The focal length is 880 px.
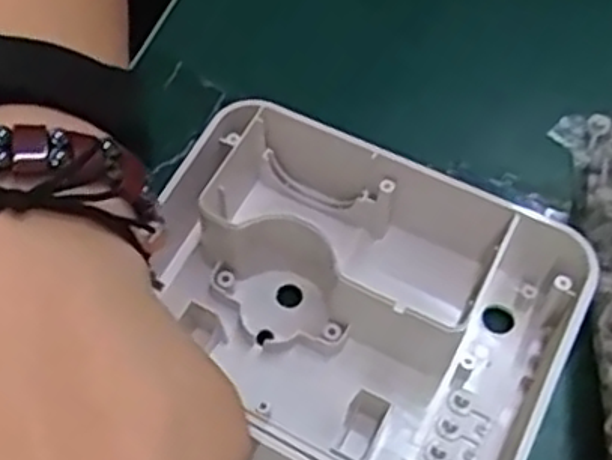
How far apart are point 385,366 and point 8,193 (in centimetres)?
14.7

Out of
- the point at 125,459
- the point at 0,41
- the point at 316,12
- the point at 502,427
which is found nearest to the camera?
the point at 125,459

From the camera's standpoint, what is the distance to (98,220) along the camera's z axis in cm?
19.6

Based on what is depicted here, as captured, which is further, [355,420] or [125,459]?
[355,420]

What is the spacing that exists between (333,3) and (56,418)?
0.814m

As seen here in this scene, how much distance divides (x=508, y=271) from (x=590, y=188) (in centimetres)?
4.9

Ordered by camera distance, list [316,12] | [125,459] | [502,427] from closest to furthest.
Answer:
[125,459]
[502,427]
[316,12]

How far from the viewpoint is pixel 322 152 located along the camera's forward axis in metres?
0.292

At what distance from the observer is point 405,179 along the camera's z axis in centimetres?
28.6

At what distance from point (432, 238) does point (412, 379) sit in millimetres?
50

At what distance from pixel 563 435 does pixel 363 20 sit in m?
0.711

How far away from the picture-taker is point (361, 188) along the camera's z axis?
297 millimetres

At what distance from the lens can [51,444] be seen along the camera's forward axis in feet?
0.550

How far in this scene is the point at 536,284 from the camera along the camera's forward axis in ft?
0.964

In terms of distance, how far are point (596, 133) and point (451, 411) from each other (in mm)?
126

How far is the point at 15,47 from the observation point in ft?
0.696

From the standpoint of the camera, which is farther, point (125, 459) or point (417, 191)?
point (417, 191)

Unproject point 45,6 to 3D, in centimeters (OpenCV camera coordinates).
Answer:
(-8.3, -7.2, 27.1)

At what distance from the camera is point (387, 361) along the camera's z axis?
0.287 meters

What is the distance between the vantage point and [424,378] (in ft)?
0.934

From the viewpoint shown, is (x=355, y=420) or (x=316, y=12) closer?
(x=355, y=420)

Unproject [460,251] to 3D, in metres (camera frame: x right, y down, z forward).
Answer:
(0.052, 0.007, 0.305)

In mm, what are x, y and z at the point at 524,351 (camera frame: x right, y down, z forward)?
(69, 38, 290)
